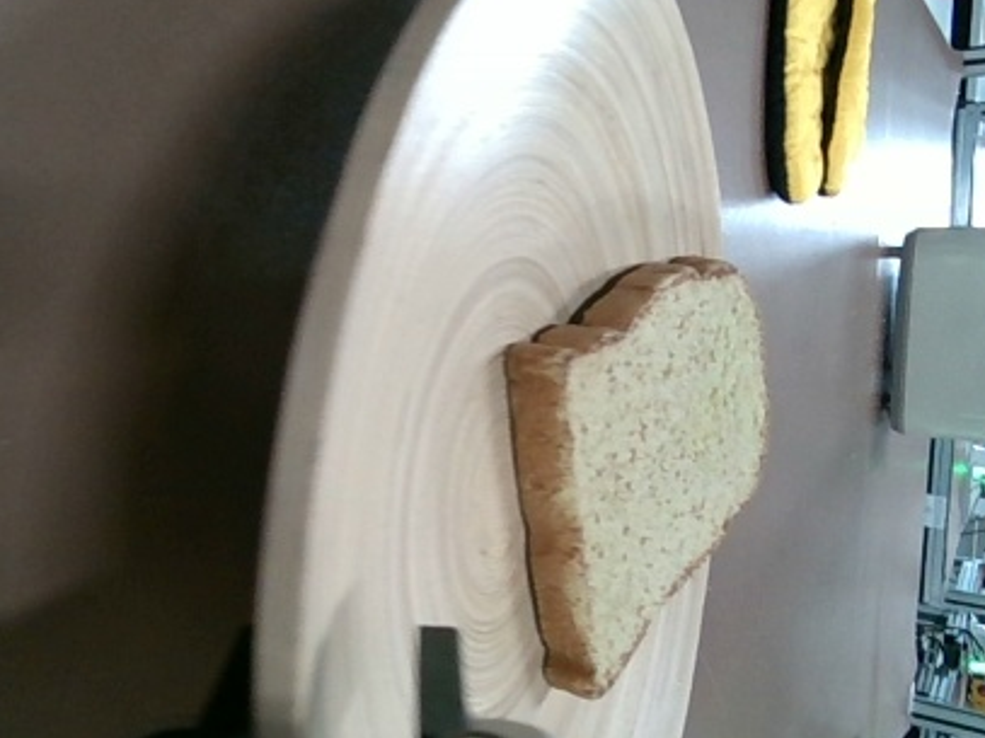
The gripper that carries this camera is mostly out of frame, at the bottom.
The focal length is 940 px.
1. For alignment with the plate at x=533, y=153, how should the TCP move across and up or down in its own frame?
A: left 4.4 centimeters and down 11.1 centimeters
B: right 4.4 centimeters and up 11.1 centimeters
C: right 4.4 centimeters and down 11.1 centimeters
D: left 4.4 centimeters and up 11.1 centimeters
B: right 4.4 centimeters and up 11.1 centimeters
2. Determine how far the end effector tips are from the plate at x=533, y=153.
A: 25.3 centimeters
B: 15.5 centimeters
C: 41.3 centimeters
B: 15.5 centimeters
